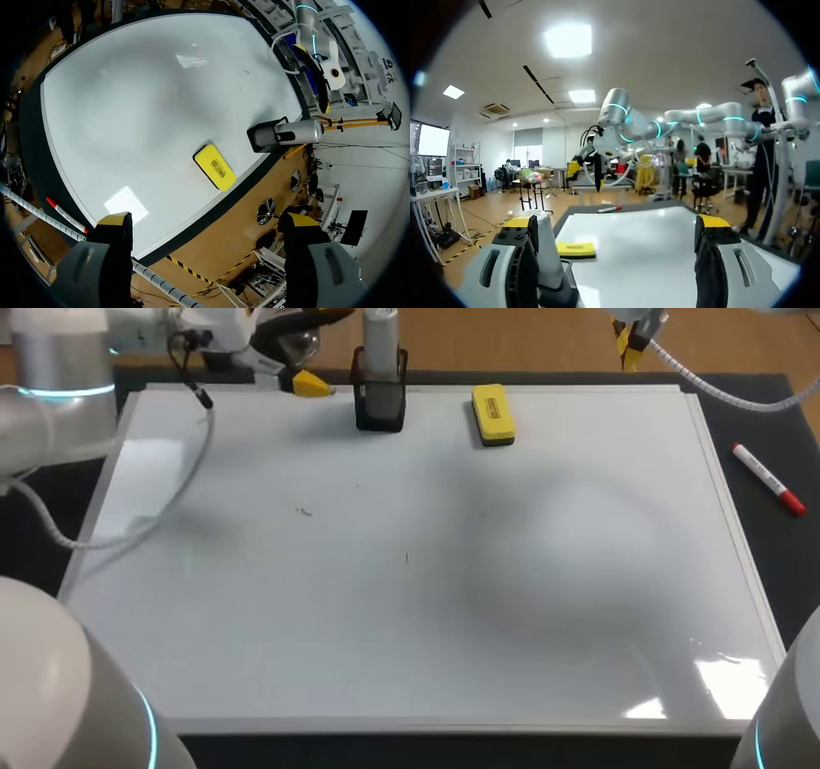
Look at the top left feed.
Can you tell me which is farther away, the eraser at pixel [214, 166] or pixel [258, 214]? Pixel [258, 214]
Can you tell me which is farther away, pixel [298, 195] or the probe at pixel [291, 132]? Pixel [298, 195]
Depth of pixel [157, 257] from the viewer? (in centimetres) About 25.8 centimetres
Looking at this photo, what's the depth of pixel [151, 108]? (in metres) About 0.255 metres
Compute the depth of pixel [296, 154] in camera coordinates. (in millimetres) About 1855 millimetres
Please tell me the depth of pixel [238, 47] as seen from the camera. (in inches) About 13.9 inches
